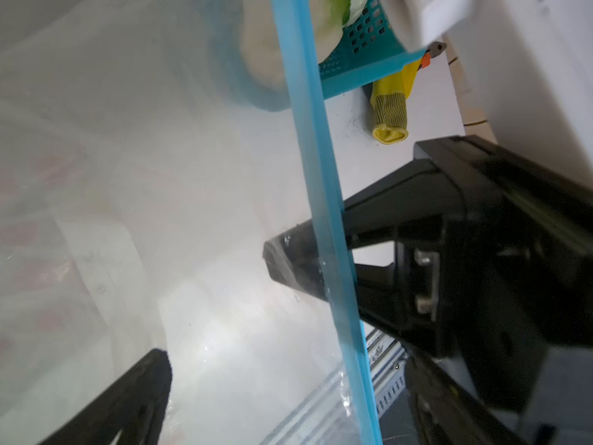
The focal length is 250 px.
Operator: what is distance of the surface at (201, 327) to the camera
a: 41 cm
b: 29 cm
c: 58 cm
Robot: b: 29 cm
Operator: Give me the depth of the surface at (125, 299).
a: 100 cm
b: 201 cm
c: 50 cm
d: 25 cm
Robot: d: 25 cm
Operator: What depth does the camera see the surface at (334, 404) at?
a: 38 cm
b: 25 cm
Robot: a: 38 cm
Operator: For this image, determine the depth of the surface at (217, 99).
a: 29 cm
b: 42 cm
Robot: a: 29 cm
Operator: When you look at this photo, can you tell me which of the two, the surface at (68, 201) or the surface at (390, 365), is positioned farther away from the camera that took it?
a: the surface at (68, 201)
b: the surface at (390, 365)
Robot: b: the surface at (390, 365)
Operator: Quick one: depth of the surface at (438, 229)?
a: 9 cm
b: 5 cm
Robot: a: 9 cm
